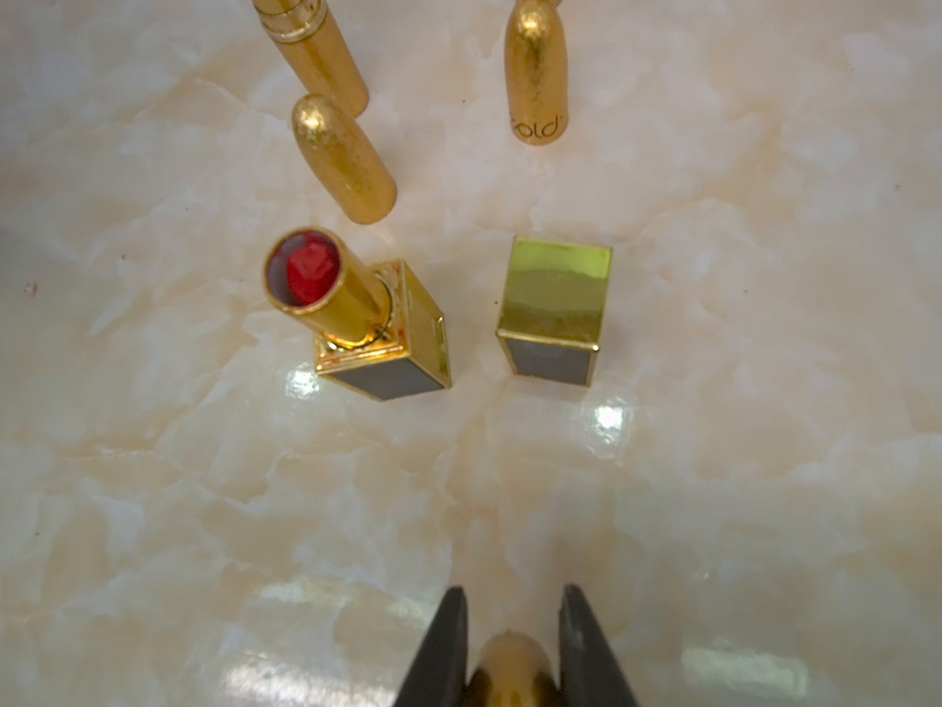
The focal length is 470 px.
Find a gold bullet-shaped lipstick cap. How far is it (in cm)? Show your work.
Pixel: (340, 153)
Endpoints: (316, 176), (368, 139)
Span in the image = √((368 - 316)² + (176 - 139)²) = 64 px
Real span ≈ 1.8 cm
Depth = focal length · real span / span in the image = 470 · 1.8 / 64 = 13.2 cm
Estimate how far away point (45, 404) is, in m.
0.15
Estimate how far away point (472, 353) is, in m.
0.14
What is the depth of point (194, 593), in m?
0.13
